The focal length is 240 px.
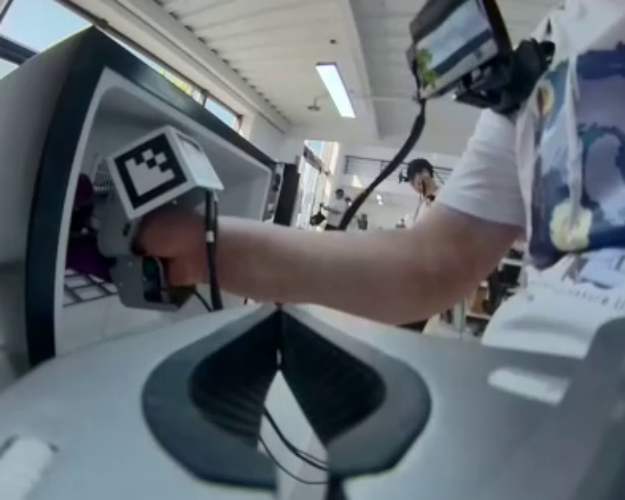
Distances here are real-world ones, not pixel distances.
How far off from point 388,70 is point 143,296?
278.1 centimetres

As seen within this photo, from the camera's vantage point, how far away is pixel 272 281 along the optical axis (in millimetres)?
223

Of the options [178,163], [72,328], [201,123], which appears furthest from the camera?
[72,328]

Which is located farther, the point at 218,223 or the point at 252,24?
the point at 252,24

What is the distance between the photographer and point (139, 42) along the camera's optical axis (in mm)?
1394

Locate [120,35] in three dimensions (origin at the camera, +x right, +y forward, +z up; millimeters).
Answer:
(-1766, 1223, 1942)

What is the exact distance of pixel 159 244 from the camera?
178 millimetres

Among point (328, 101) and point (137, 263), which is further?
point (328, 101)

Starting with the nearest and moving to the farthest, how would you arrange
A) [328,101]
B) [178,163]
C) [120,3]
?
[178,163] → [120,3] → [328,101]

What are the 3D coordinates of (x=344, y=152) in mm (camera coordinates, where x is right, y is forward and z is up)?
(606, 4064, 1709)

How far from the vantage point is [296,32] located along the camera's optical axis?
5.277 ft

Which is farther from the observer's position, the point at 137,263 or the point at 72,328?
the point at 72,328

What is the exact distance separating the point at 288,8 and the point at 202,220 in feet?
7.10

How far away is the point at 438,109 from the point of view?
2561 mm

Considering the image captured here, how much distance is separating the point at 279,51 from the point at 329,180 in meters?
2.47

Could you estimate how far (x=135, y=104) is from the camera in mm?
141

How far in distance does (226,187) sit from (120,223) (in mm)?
316

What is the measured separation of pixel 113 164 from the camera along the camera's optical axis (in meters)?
0.14

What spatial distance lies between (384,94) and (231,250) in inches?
123.31

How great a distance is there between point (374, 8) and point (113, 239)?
2.14 m

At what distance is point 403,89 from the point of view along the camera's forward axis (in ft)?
7.71

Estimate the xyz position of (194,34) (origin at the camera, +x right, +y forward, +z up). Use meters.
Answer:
(-1.151, 1.636, 2.178)

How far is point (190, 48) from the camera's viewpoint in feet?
5.56
